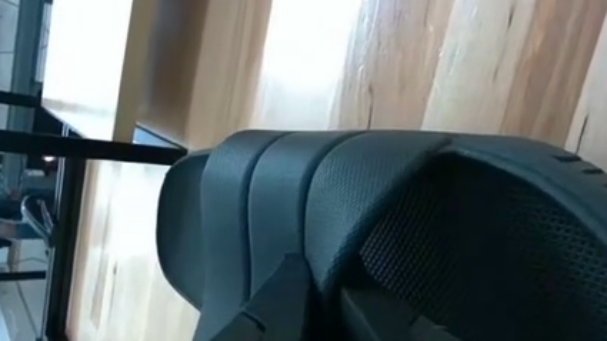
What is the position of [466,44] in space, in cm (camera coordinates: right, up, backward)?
(5.3, 4.1, -15.5)

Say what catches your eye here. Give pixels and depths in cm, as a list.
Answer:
- ribbed strap [279,209]: 10.9 cm

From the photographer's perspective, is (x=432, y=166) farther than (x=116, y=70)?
No

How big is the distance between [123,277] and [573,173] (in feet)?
1.149

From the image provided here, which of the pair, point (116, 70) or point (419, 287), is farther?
point (116, 70)

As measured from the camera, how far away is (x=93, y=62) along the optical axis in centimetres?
30.3

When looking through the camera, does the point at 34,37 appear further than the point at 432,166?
Yes

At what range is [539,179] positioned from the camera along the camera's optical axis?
0.099 metres

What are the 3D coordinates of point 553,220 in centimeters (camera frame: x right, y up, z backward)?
(5.2, -1.1, -9.8)

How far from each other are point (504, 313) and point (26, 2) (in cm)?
313.2

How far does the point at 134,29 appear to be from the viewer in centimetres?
25.6

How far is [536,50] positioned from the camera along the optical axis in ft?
0.453

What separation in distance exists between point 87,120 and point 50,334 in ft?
0.915

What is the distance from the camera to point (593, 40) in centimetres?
12.7

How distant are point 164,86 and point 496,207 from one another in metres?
0.272

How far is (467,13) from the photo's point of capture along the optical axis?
0.156 meters

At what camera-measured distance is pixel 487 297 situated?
106 millimetres

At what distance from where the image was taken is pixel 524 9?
14.2 cm
